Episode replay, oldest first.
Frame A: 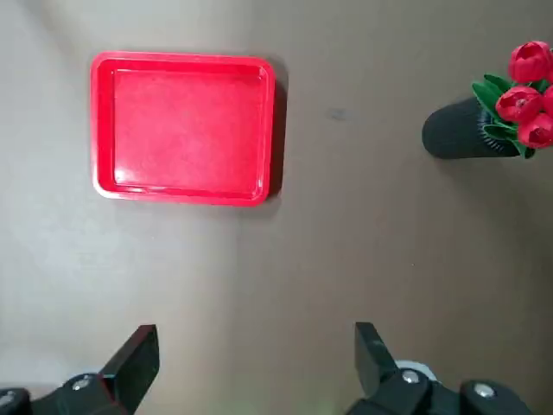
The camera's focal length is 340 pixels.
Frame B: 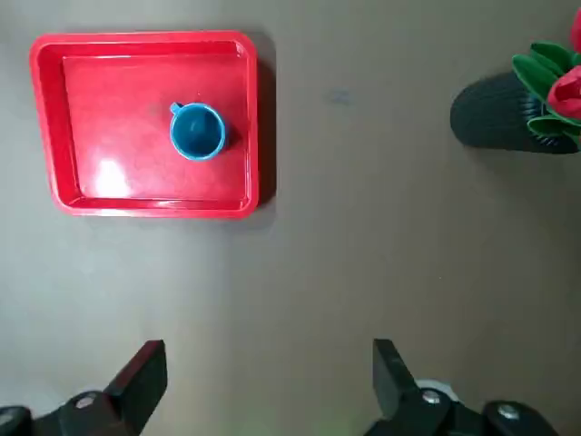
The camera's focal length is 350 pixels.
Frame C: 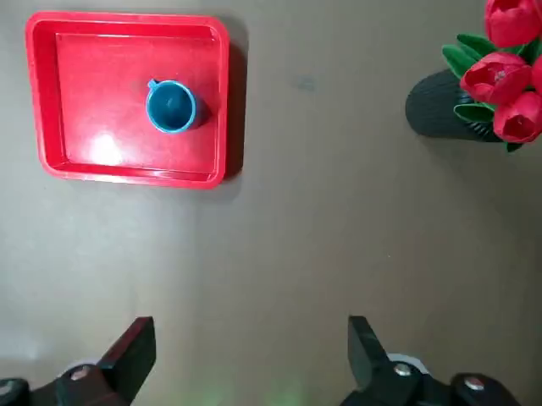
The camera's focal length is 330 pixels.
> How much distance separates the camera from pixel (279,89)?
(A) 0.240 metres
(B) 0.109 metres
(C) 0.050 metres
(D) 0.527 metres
D
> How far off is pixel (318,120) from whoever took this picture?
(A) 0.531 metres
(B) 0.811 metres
A
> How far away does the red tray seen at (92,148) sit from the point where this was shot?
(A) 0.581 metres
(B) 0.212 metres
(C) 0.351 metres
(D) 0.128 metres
A
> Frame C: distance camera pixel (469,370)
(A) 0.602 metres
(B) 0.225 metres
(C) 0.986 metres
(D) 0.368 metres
A
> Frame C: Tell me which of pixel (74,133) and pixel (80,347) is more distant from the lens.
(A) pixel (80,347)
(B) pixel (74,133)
A
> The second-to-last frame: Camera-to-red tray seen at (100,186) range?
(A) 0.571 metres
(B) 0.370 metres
A
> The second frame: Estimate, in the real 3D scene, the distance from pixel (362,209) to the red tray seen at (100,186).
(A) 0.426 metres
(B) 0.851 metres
A
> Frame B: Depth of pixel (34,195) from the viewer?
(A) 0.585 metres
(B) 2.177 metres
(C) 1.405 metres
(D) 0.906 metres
A
